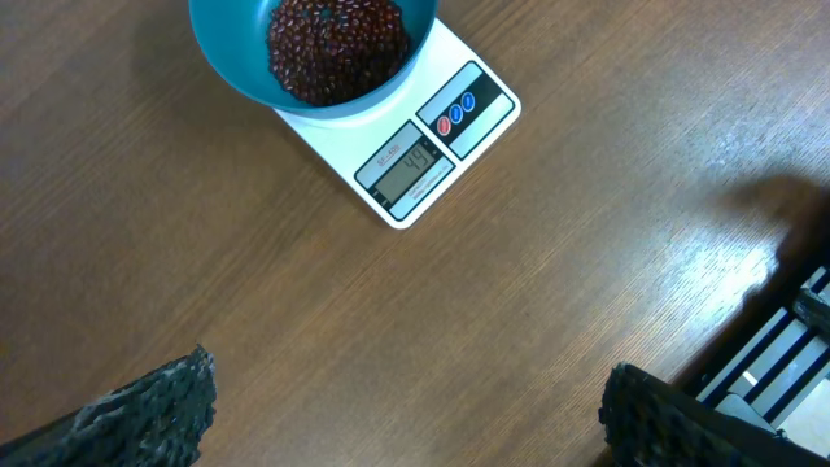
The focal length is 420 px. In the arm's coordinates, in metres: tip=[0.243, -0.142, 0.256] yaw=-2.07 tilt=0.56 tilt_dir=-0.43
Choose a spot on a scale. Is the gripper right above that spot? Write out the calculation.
Scale: pixel (402, 148)
Where the gripper would land: (428, 307)
Offset right in the picture: about -0.021 m
Offset up in the picture: about 0.131 m
Picture right, in the arm's axes = (cos(yaw), sin(yaw)) = (cos(-2.07), sin(-2.07)) = (-0.479, -0.878)
Picture up, in the arm's axes = (-sin(yaw), cos(yaw)) = (0.878, -0.479)
Move = offset right * picture right + offset up * picture up = -0.021 * (-0.479, -0.878) + 0.131 * (0.878, -0.479) = (0.125, -0.044) m
Target = tip + move = (0.243, -0.142) + (0.125, -0.044) = (0.368, -0.186) m
Distance to move = sqrt(0.125^2 + (-0.044)^2) = 0.133 m
Lined up (within 0.02 m)? 0.133 >= 0.02, so no
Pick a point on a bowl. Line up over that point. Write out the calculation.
Bowl: pixel (228, 21)
Where the gripper would land: (428, 307)
Offset right in the picture: about -0.146 m
Offset up in the picture: about 0.210 m
Picture right, in the arm's axes = (cos(yaw), sin(yaw)) = (cos(-2.07), sin(-2.07)) = (-0.479, -0.878)
Picture up, in the arm's axes = (-sin(yaw), cos(yaw)) = (0.878, -0.479)
Move = offset right * picture right + offset up * picture up = -0.146 * (-0.479, -0.878) + 0.210 * (0.878, -0.479) = (0.254, 0.028) m
Target = tip + move = (0.243, -0.142) + (0.254, 0.028) = (0.497, -0.114) m
Distance to move = sqrt(0.254^2 + 0.028^2) = 0.256 m
Lined up before the move (within 0.02 m)? 0.256 >= 0.02, so no
